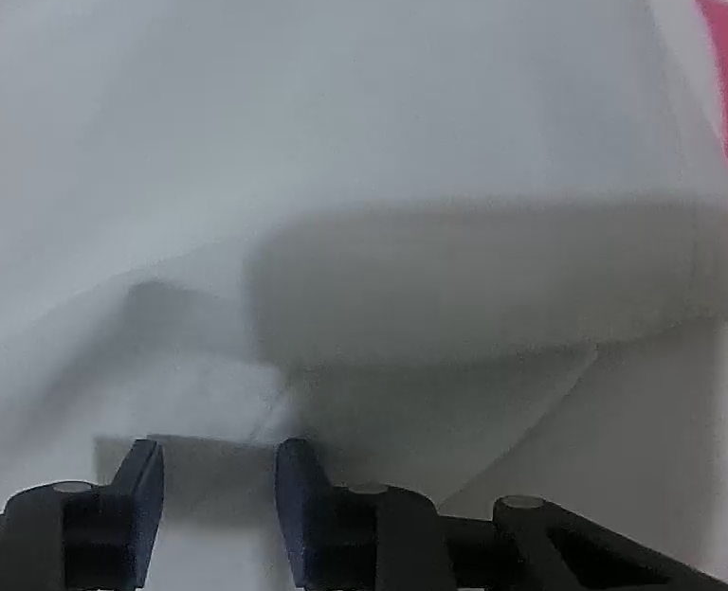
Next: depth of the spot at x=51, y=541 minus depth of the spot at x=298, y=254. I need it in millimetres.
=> roughly -54 mm
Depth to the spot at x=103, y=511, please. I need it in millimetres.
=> roughly 84 mm
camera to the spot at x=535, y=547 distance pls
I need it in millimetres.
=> roughly 79 mm
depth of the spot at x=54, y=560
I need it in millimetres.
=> roughly 67 mm
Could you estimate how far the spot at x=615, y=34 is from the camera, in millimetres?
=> roughly 132 mm
